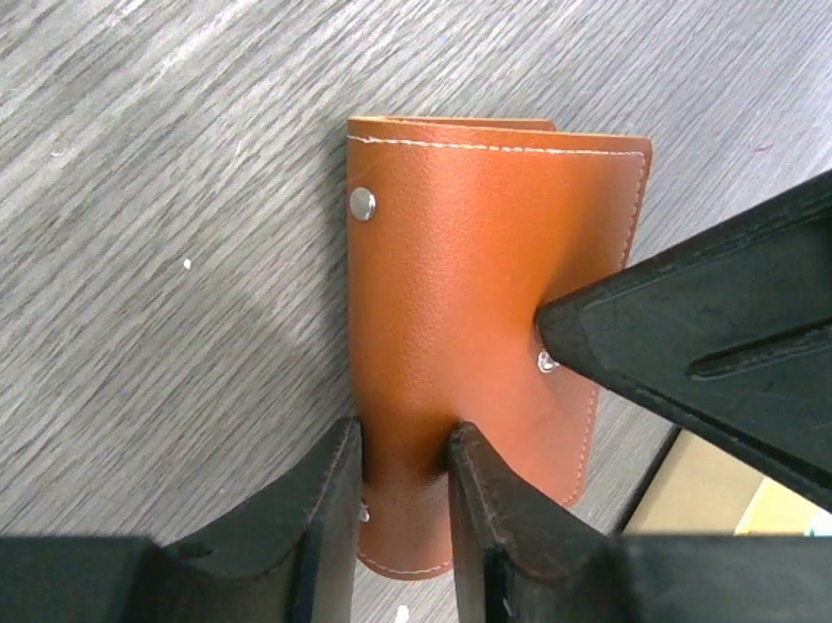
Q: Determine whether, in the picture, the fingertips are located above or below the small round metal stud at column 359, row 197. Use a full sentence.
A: The fingertips appear below the small round metal stud at column 359, row 197 in the picture.
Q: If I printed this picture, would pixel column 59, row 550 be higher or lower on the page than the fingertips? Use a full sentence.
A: In the picture, pixel column 59, row 550 appears lower than the fingertips.
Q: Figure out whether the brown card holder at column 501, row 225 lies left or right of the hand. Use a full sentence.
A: In the photo, the brown card holder is found to the right of the gripper.
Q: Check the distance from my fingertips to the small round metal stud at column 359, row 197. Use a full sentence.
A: Distance from the claw tips to the small round metal stud at column 359, row 197 is estimated at 5.6 cm.
